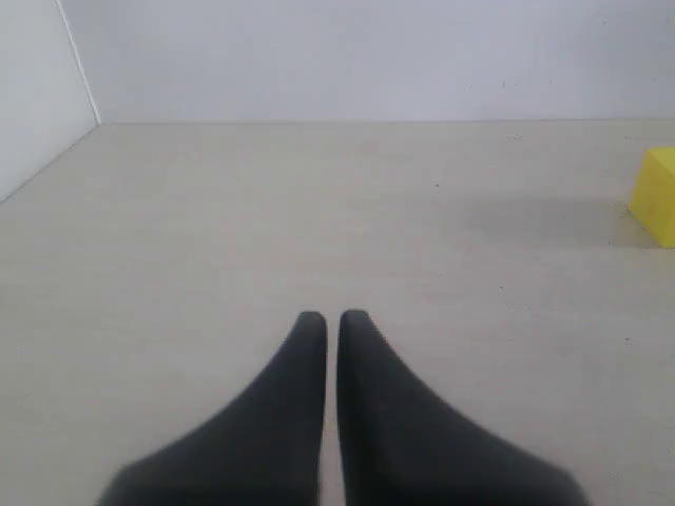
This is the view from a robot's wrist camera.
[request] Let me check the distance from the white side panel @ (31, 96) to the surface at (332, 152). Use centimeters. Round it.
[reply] Roughly 36 cm in a straight line.
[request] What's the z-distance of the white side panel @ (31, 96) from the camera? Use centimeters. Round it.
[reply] Approximately 61 cm.
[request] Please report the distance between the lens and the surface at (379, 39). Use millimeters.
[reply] Around 619 mm.
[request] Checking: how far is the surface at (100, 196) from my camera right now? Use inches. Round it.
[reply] Roughly 22 in.
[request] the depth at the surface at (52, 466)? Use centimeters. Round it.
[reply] I'd say 29 cm.
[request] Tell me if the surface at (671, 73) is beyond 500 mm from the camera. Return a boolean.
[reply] true
